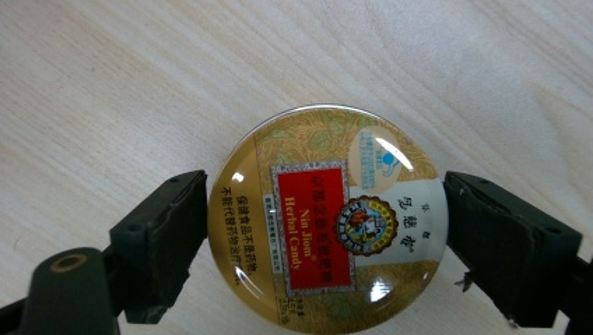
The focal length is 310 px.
1. Estimate depth: the surface at (x=364, y=71). Answer in cm. Round it.
~10 cm
2. closest to cam between the surface at (x=541, y=97) and the surface at (x=220, y=260)?
the surface at (x=220, y=260)
3. Tell me the distance from the camera to the surface at (x=23, y=101). Answer in cm. Round it.
~11 cm
